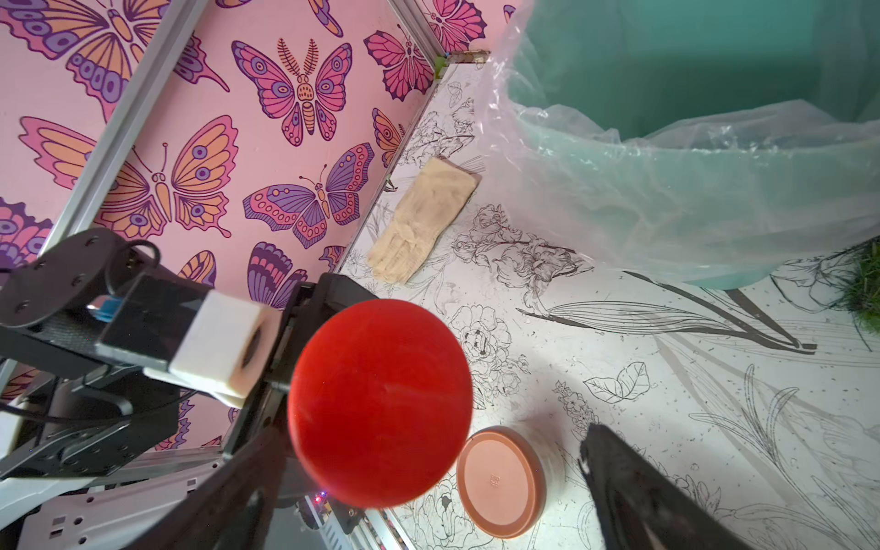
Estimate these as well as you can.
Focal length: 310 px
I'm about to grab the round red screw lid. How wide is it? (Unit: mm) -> 59 mm
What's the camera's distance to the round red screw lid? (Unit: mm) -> 99 mm
